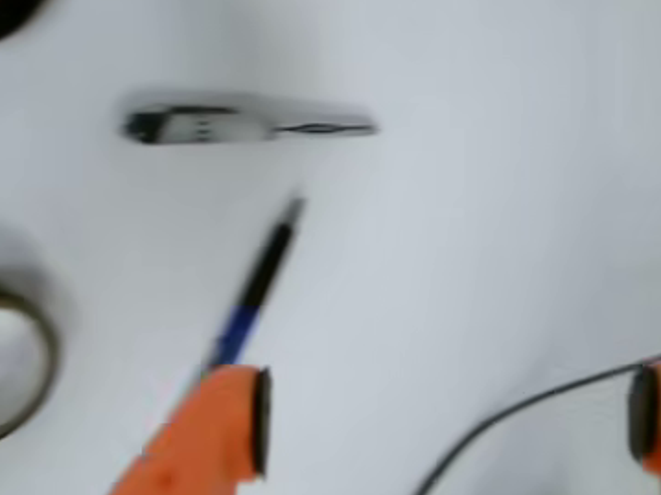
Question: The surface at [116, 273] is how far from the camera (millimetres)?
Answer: I'd say 207mm.

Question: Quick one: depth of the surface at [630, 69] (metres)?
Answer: Somewhere near 0.431m.

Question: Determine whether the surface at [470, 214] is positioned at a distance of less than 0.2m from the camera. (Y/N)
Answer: N

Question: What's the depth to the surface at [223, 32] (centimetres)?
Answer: Depth: 21.0cm.

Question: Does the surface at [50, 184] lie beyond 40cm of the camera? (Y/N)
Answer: N

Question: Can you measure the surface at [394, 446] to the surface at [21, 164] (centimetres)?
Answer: My estimate is 25.0cm.

